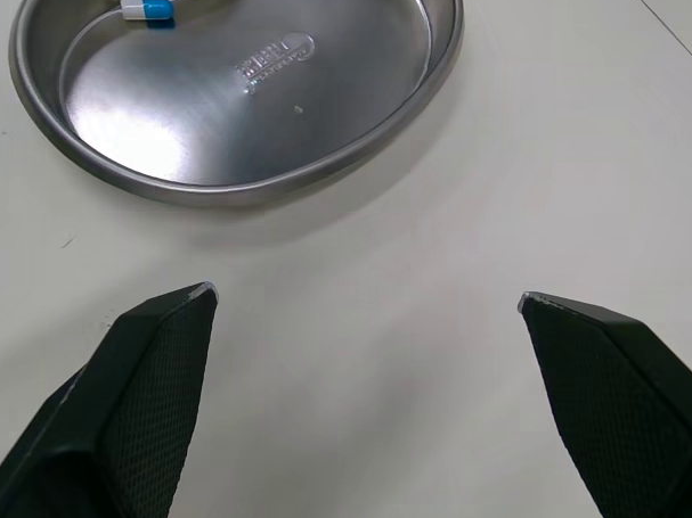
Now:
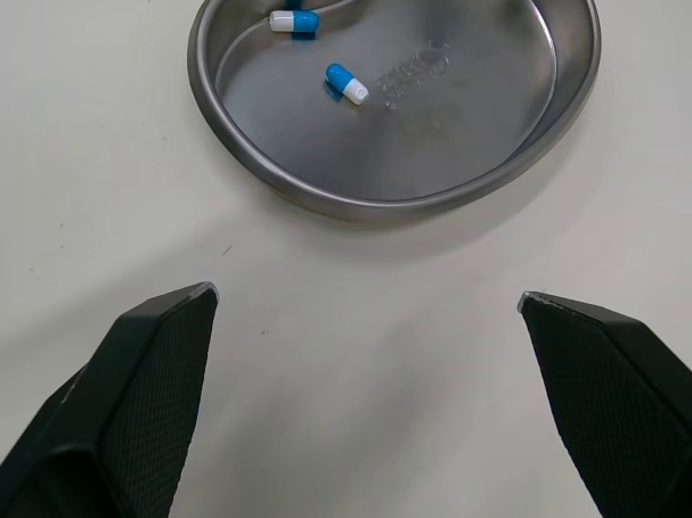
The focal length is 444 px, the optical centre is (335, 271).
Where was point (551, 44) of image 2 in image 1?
[427, 22]
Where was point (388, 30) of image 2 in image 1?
[252, 14]
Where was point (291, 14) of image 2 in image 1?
[140, 2]
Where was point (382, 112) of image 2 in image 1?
[244, 97]
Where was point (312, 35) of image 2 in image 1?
[171, 22]
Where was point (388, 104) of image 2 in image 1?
[249, 89]
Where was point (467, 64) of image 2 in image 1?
[337, 46]
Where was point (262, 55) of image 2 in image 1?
[114, 44]
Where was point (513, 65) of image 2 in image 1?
[385, 45]
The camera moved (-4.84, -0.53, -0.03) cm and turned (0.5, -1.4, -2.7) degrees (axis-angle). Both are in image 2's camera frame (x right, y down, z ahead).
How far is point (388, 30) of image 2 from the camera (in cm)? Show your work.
In image 1: (252, 14)
Lens distortion: small
With the camera's turn undone = (252, 14) rotated by (-0.5, 1.4, 2.7) degrees = (276, 17)
Disparity in x = 276 - 388 = -112 px
Pixels from centre = 276 - 335 = -59 px
Depth = (focal length * move right - pixels from centre * move ahead) / disparity = (444 * (-4.84) - (-59) * (-0.03)) / (-112) = (-2148.96 - 1.77) / (-112) = -2150.73 / (-112) = 19.2 cm
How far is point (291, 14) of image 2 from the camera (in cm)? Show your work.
In image 1: (140, 2)
Lens distortion: small
With the camera's turn undone = (140, 2) rotated by (-0.5, 1.4, 2.7) degrees = (166, 1)
Disparity in x = 166 - 291 = -125 px
Pixels from centre = 166 - 335 = -169 px
Depth = (focal length * move right - pixels from centre * move ahead) / disparity = (444 * (-4.84) - (-169) * (-0.03)) / (-125) = (-2148.96 - 5.07) / (-125) = -2154.03 / (-125) = 17.2 cm
